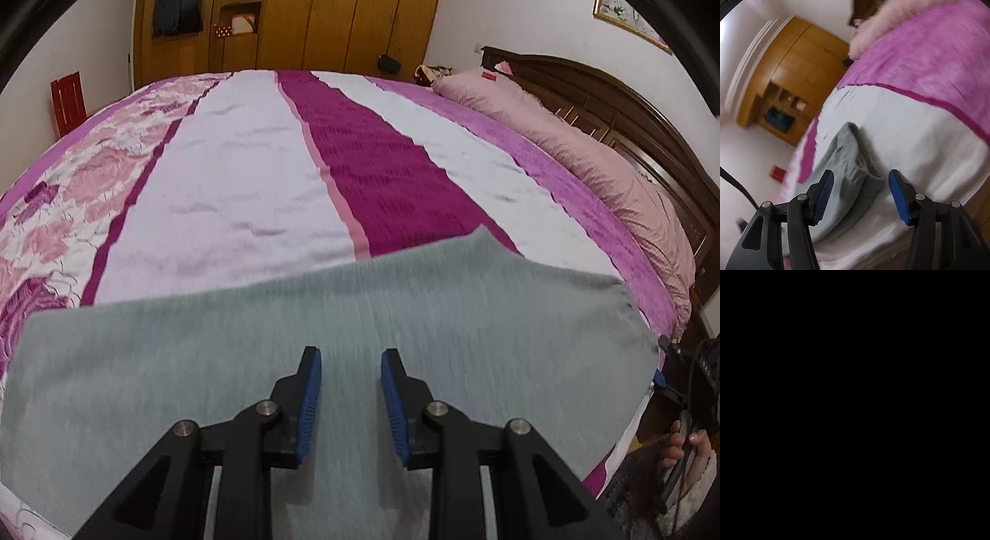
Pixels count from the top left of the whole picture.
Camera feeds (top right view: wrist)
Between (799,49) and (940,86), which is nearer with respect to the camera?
(940,86)

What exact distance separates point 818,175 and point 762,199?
6.894ft

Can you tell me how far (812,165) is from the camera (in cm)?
36.3

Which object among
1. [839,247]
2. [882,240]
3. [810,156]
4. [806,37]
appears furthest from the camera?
[806,37]

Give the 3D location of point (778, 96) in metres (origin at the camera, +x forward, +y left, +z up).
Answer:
(2.874, 2.051, 1.041)

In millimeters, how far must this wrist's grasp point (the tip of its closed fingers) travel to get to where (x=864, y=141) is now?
57

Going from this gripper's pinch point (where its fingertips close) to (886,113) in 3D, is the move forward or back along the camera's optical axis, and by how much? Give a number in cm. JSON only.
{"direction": "forward", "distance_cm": 3.1}

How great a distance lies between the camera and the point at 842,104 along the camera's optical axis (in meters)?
0.44

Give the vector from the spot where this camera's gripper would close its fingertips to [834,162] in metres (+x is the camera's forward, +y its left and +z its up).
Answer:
(0.067, 0.039, -0.001)

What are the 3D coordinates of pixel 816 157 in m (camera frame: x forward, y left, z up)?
(0.368, 0.116, -0.065)

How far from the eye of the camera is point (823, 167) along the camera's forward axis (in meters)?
0.24

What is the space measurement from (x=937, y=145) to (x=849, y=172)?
89mm

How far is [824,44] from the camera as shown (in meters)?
2.27

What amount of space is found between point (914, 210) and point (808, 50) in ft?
10.16

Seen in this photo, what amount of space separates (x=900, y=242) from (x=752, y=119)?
4.01m

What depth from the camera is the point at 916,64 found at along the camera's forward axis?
0.495ft

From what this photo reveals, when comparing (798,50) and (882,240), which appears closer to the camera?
(882,240)

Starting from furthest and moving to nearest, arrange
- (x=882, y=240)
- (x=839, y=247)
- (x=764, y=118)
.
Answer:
(x=764, y=118) → (x=839, y=247) → (x=882, y=240)

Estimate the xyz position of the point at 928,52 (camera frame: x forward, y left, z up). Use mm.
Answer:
(139, -108, 127)

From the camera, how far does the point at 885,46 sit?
0.40 m

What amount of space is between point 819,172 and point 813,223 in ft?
0.63

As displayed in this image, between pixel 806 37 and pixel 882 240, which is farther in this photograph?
pixel 806 37

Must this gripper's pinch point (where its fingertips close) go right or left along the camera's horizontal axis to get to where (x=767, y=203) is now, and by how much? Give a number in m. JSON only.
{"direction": "left", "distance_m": 0.068}

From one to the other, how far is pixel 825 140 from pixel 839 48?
2819 millimetres

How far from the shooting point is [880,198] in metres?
0.11

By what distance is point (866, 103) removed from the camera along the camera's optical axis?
238mm

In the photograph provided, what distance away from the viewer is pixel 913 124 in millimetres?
107
